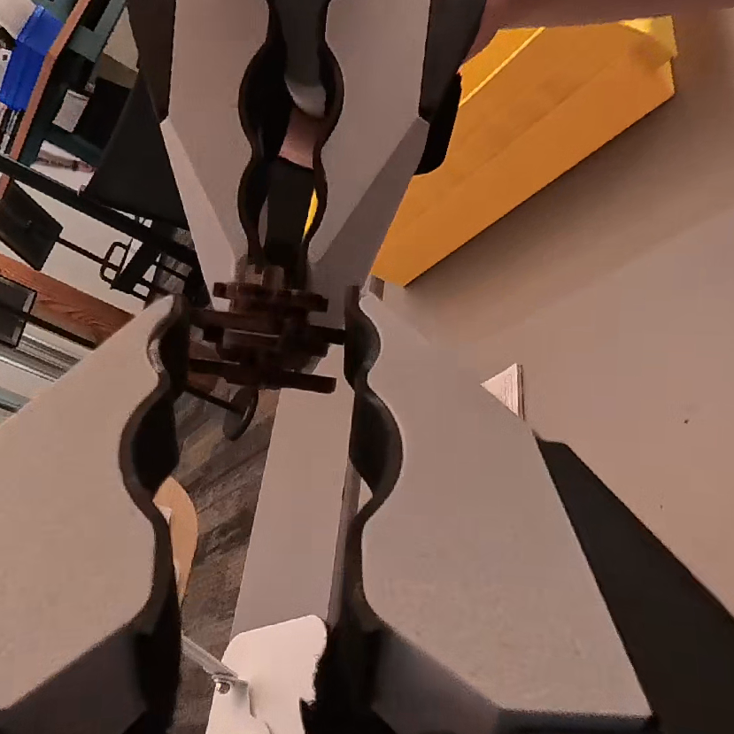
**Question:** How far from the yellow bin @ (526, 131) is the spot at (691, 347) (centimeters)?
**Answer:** 19.5 cm.

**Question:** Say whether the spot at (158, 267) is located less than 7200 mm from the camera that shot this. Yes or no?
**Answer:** Yes.

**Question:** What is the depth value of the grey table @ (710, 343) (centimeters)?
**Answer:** 37.2 cm.

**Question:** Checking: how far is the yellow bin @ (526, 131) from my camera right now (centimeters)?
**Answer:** 49.5 cm.

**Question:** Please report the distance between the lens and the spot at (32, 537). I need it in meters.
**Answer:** 0.076 m.

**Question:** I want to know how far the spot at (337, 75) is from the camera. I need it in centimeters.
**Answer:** 17.1 cm.

